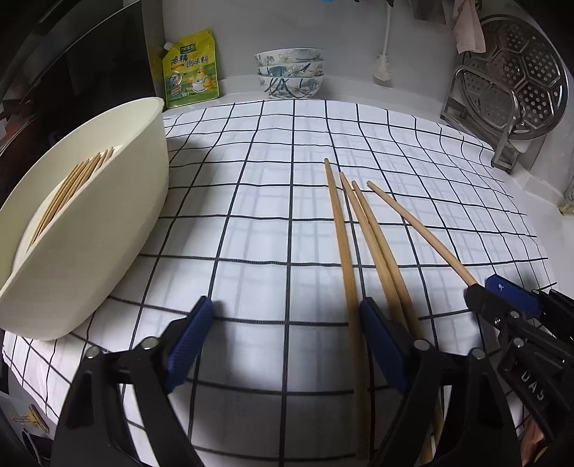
Tell me the distance from the viewpoint to the cream basin seen at (107, 215). (in mm) Just the number.
90
Which one is deeper in the image, the checked cloth seen at (250, 179) or the yellow pouch seen at (189, 68)?
yellow pouch
Report the depth value at the spot at (282, 291). (in mm) Just the number.
128
The spot at (380, 99) or the spot at (240, 260), which one's closer?
spot at (240, 260)
quick q: the spot at (113, 284) farther from cam than the spot at (252, 150)?
nope
which one is more distant the spot at (429, 190) or the spot at (286, 141)
spot at (286, 141)
Next, the distance between the yellow pouch seen at (189, 68) and the spot at (252, 150). (in mm) Just the number.
340
